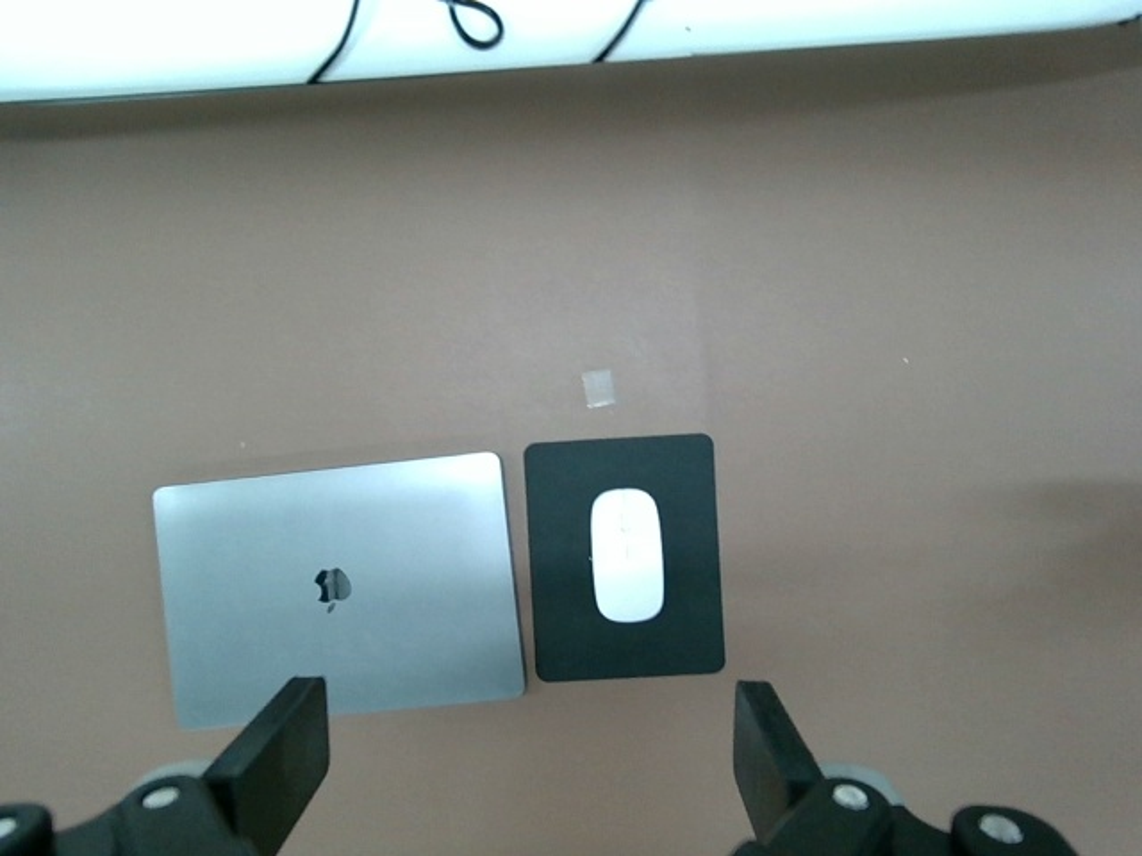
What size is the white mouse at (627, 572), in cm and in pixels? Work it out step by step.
Real size ≈ 11.3 cm
Edge pixels: (627, 489), (627, 621)
Size in the image = 621 - 489 = 132 px
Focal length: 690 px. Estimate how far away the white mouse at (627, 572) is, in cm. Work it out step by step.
Depth = focal length · real size / size in the image = 690 · 11.3 / 132 = 59.1 cm
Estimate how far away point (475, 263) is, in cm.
59.5
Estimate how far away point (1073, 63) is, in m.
0.59
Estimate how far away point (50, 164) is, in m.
0.60
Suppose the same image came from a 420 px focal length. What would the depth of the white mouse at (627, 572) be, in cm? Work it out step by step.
Depth = focal length · real size / size in the image = 420 · 11.3 / 132 = 36.0 cm
